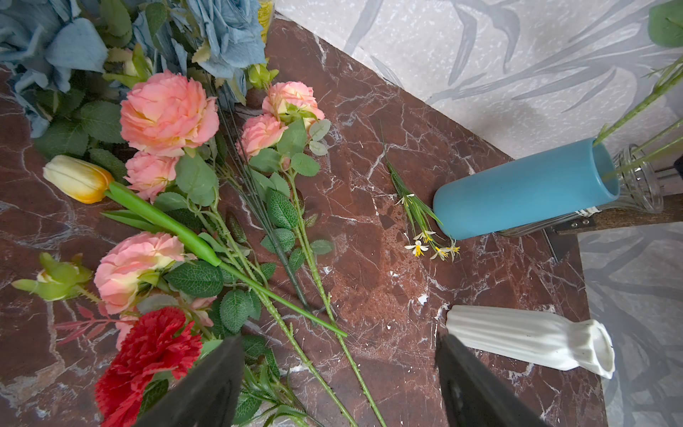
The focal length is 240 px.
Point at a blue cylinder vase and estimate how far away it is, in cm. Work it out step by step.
Position in the image: (549, 184)
Opposite edges: (516, 160), (532, 222)
Apparent size = sqrt((532 - 516)^2 + (222 - 160)^2) = 64 px
Actual size ≈ 8.2 cm
Distance = focal length * actual size / apparent size = 240 * 8.2 / 64 = 30.7 cm
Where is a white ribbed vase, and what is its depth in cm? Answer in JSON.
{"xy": [541, 338], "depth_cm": 27.9}
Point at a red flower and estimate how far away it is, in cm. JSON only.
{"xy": [155, 352], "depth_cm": 16.1}
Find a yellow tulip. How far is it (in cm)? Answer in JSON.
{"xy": [74, 175], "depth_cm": 20.5}
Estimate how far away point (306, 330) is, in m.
0.299
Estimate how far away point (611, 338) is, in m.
0.620
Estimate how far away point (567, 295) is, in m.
0.586
